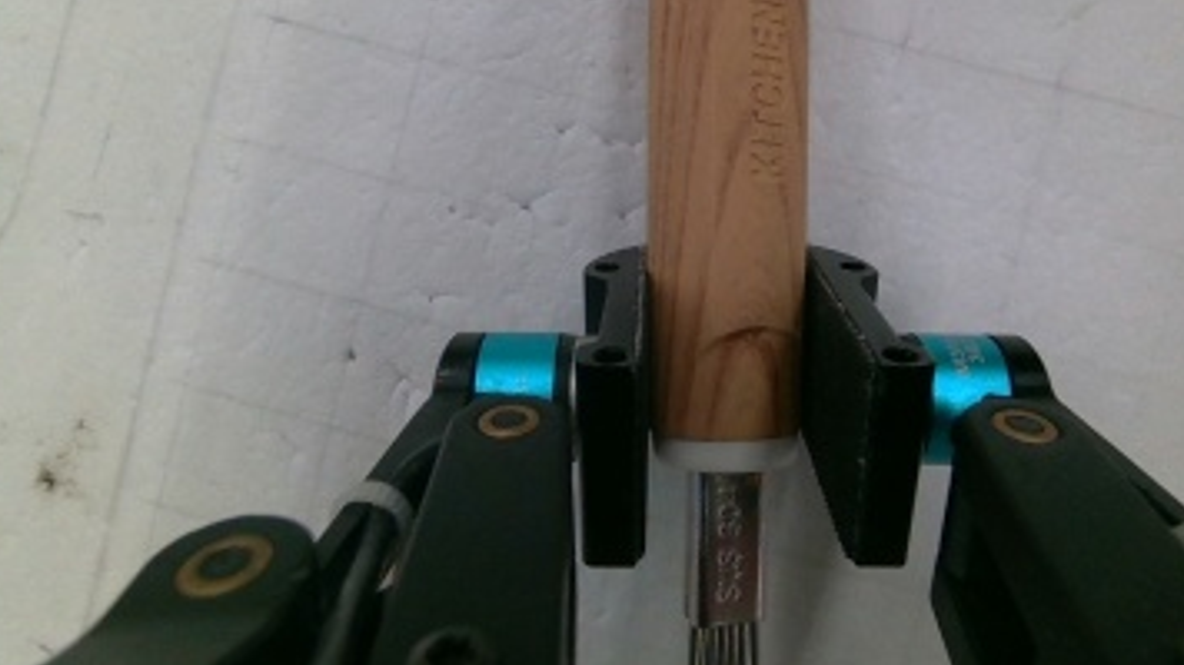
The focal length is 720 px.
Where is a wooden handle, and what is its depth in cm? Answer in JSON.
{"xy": [730, 157], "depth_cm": 8.0}
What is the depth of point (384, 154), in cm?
11.1
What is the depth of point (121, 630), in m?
0.05
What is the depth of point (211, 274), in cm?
11.2
